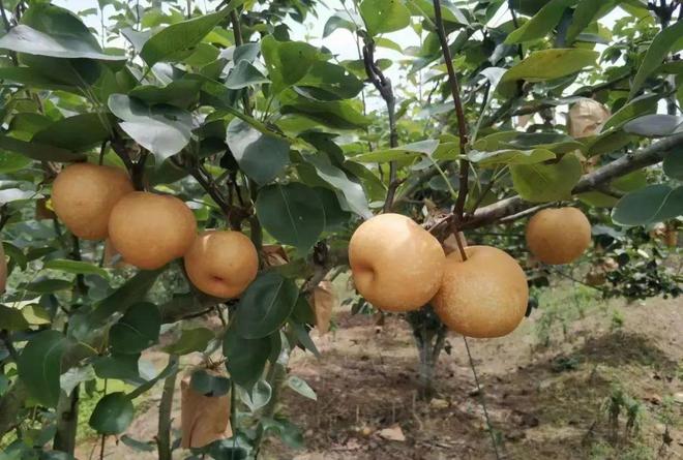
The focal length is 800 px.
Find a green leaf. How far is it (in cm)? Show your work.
Location: (182, 36)
Opposite edges: (143, 58), (243, 2)
Size in pixels = √((243 - 143)² + (58 - 2)²) = 115 px
Real size ≈ 11.5 cm
Distance from the camera = focal length · real size / size in pixels = 800 · 11.5 / 115 = 80.0 cm
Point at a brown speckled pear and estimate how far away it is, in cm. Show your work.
Location: (395, 263)
Opposite edges: (363, 222), (427, 302)
Size in pixels = √((427 - 363)² + (302 - 222)²) = 102 px
Real size ≈ 9.9 cm
Distance from the camera = focal length · real size / size in pixels = 800 · 9.9 / 102 = 77.6 cm
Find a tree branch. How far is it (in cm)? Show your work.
Location: (390, 108)
Opposite edges: (369, 39), (390, 209)
Size in pixels = √((390 - 369)² + (209 - 39)²) = 171 px
Real size ≈ 22.9 cm
Distance from the camera = focal length · real size / size in pixels = 800 · 22.9 / 171 = 107.1 cm
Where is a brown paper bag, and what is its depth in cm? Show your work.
Location: (203, 417)
Opposite edges: (189, 374), (210, 442)
Size in pixels = √((210 - 189)² + (442 - 374)²) = 71 px
Real size ≈ 11.8 cm
Distance from the camera = focal length · real size / size in pixels = 800 · 11.8 / 71 = 133.0 cm
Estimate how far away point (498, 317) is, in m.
0.792
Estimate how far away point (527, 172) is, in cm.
84.8
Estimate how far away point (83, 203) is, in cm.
81.5
